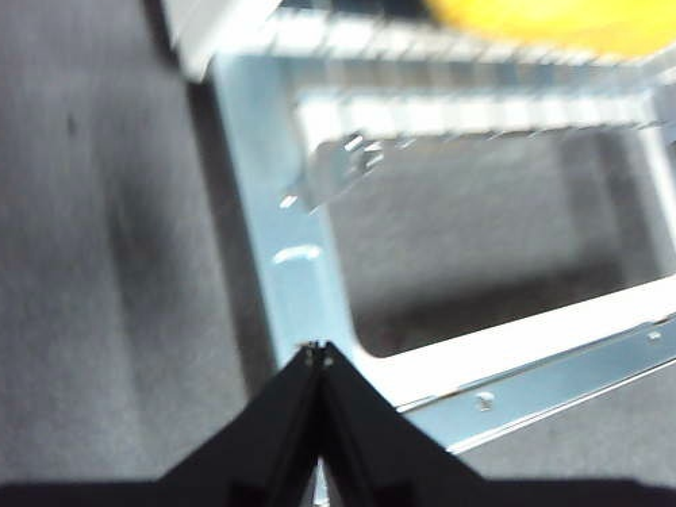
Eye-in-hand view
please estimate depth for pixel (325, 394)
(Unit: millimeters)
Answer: 108 mm
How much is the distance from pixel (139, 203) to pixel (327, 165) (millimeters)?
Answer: 77 mm
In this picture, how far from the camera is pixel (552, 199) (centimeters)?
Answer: 36.1 cm
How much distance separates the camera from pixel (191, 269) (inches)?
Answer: 9.6 in
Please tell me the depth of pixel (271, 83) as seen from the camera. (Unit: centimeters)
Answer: 23.2 cm
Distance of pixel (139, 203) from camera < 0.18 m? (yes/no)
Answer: No
